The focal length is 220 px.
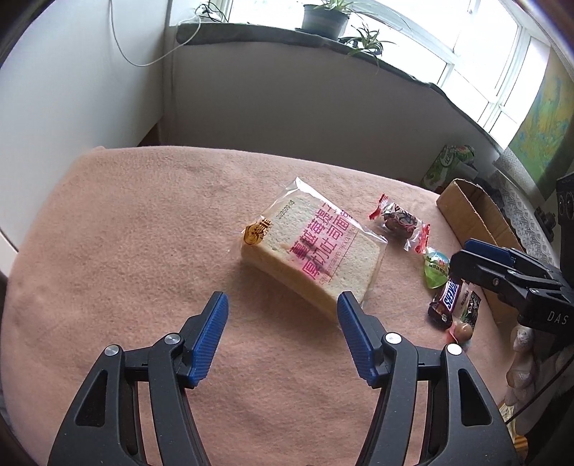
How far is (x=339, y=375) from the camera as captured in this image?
0.14 m

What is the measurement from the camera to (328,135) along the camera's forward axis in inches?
27.59

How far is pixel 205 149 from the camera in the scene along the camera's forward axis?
0.900 ft

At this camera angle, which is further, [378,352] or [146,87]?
[146,87]

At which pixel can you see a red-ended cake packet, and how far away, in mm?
(400, 222), 236 mm

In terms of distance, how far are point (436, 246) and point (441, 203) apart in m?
0.11

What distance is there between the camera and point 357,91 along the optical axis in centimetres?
56.3

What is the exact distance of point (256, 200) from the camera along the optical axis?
237 millimetres

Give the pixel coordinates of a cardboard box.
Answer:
(473, 212)

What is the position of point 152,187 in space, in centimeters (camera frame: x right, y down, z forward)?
(-14.9, -5.8, 21.7)

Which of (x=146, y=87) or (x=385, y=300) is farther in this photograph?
(x=146, y=87)

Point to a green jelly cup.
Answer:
(436, 266)

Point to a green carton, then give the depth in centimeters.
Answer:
[446,165], 72.3 centimeters

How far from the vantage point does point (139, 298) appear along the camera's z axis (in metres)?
0.15

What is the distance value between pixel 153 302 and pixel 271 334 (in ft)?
0.32

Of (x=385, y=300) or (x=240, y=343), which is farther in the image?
(x=385, y=300)

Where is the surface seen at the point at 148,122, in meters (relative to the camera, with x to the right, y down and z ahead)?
(-0.389, -0.337, 0.488)

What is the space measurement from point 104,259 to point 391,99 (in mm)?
843

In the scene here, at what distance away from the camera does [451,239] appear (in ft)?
0.94

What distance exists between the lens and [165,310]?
148 mm

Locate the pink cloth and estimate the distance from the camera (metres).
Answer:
(126,233), 0.176 metres

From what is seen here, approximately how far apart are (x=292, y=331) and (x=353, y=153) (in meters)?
0.77
